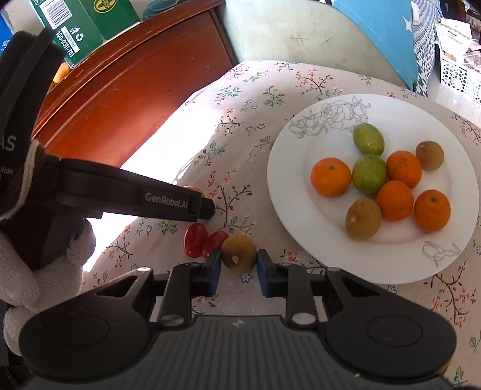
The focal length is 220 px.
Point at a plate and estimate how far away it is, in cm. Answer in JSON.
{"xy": [401, 253], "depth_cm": 12.2}
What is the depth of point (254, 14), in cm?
27.1
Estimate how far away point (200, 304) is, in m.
0.167
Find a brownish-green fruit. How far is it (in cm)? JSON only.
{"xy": [363, 217], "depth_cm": 13.2}
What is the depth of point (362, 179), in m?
0.149
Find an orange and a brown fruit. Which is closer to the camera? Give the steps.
Orange: pixel (331, 178), depth ≈ 15.7 cm
Brown fruit: pixel (239, 253), depth ≈ 13.7 cm
Comparison: 13.7 < 15.7
Closer to the camera: brown fruit
